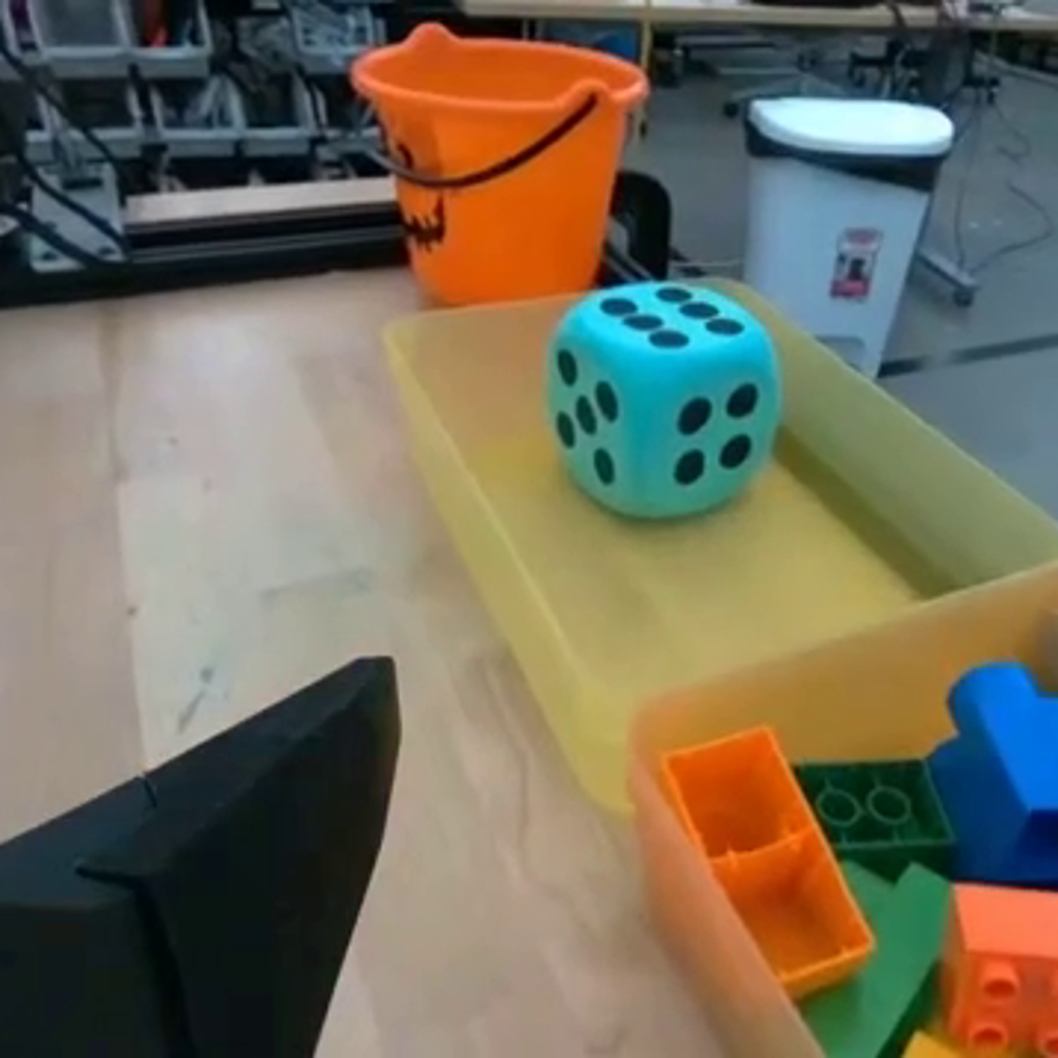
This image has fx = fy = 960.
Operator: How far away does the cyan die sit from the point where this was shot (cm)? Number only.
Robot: 38.8
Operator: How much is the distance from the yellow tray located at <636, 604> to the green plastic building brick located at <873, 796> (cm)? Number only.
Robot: 13.2
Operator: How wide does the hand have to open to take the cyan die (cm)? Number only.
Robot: 10.4
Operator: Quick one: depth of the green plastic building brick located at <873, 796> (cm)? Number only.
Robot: 29.4
